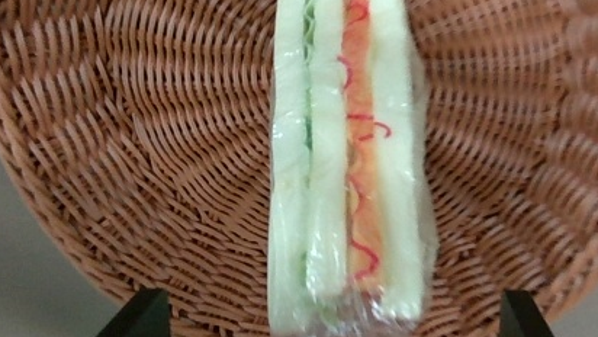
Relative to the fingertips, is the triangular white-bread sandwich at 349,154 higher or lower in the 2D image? higher
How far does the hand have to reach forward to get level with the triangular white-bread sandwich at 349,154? 2.7 cm
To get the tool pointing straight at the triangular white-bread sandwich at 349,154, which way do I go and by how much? 0.2 cm to the right; 3.6 cm up
